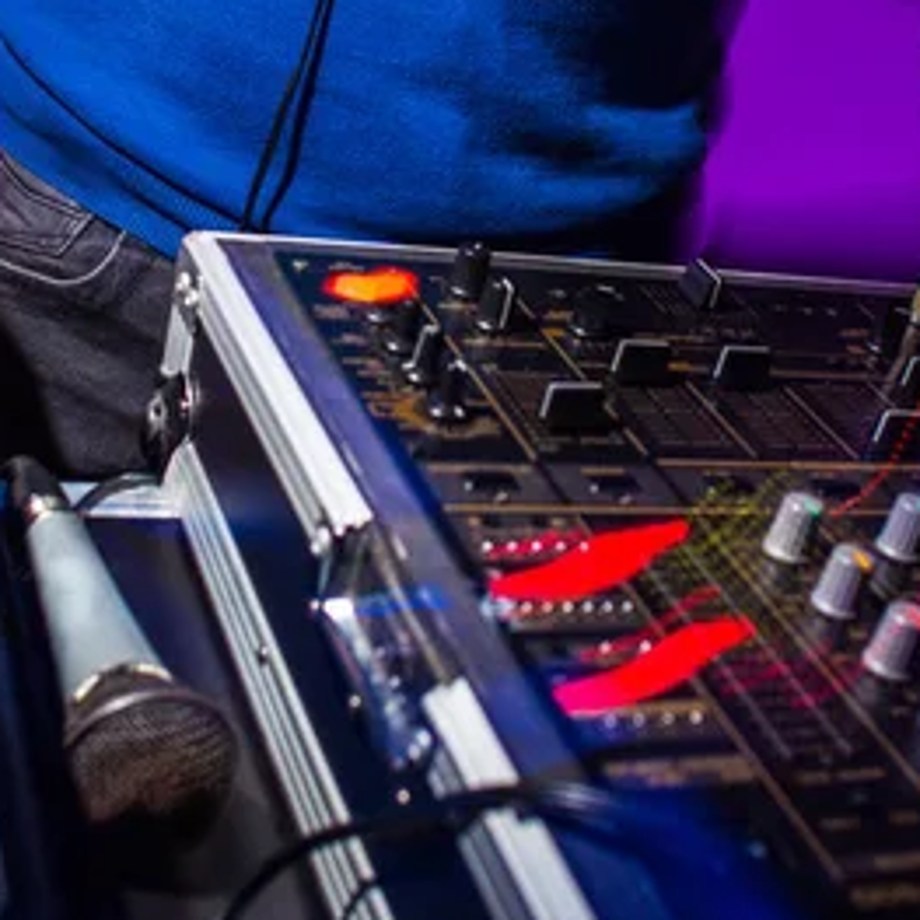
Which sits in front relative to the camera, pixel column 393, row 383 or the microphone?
microphone
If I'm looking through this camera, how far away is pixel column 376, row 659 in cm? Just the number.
67.9
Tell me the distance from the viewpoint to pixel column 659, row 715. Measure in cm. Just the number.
65.2
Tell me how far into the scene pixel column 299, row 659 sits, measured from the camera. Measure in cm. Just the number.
71.0
